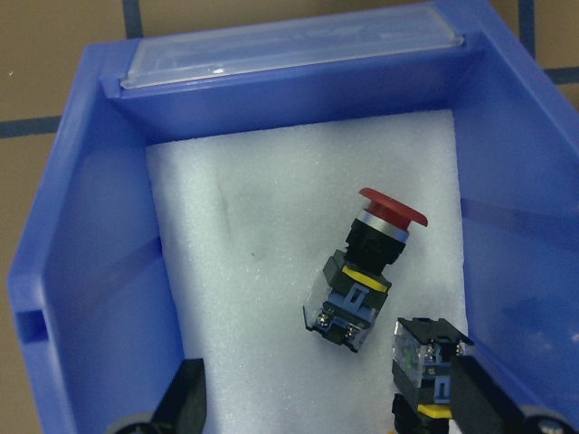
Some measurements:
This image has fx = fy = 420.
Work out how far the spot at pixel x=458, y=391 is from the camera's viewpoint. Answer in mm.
139 millimeters

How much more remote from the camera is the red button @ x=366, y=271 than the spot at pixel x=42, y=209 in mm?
60 millimeters

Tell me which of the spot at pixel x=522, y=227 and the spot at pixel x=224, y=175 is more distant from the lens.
the spot at pixel x=224, y=175

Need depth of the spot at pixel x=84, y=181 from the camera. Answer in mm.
166 millimeters

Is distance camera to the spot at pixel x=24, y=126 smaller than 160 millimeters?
no

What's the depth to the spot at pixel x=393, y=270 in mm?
246 millimeters

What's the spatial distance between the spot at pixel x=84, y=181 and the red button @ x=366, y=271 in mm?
133 millimeters

